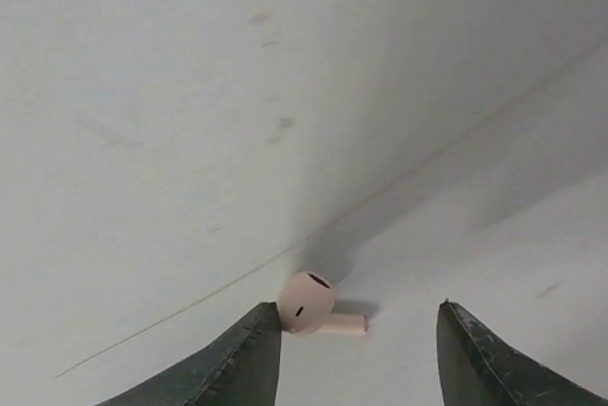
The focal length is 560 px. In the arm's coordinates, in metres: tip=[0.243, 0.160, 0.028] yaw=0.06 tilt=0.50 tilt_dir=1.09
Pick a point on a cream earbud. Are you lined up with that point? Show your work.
Cream earbud: pixel (307, 297)
Going straight down, the gripper lands at: (342, 282)
Error right in the picture ~ -0.010 m
Error up in the picture ~ -0.001 m
Picture right, in the arm's axes = (cos(yaw), sin(yaw)) = (cos(0.06), sin(0.06)) = (0.998, 0.060)
Picture up, in the arm's axes = (-sin(yaw), cos(yaw)) = (-0.060, 0.998)
Move = error right * picture right + error up * picture up = -0.010 * (0.998, 0.060) + (-0.001) * (-0.060, 0.998) = (-0.010, -0.002) m
New position = tip + move = (0.243, 0.160) + (-0.010, -0.002) = (0.233, 0.158) m
Distance to move = sqrt((-0.010)**2 + (-0.002)**2) = 0.010 m
Lined up (within 0.02 m)? 0.010 < 0.02, so yes
